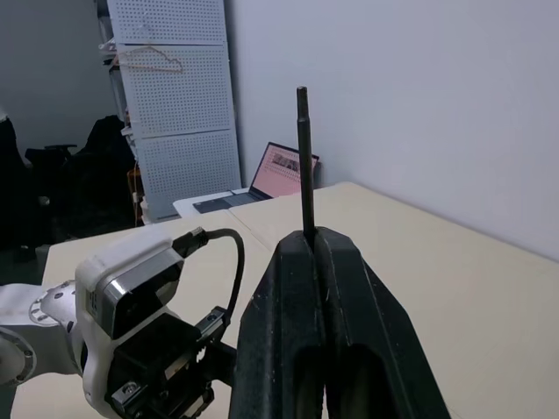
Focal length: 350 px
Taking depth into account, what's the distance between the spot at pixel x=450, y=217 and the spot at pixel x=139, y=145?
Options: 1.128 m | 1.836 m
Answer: 1.128 m
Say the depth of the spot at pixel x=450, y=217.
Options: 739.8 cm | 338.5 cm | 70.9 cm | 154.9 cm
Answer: 70.9 cm
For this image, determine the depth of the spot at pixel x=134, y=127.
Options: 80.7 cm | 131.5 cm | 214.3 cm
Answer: 131.5 cm
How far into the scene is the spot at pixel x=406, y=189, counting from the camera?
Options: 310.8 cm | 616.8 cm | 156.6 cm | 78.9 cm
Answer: 78.9 cm
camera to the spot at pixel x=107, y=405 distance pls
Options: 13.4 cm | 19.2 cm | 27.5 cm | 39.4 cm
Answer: 19.2 cm
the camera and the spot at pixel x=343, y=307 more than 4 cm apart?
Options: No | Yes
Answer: Yes
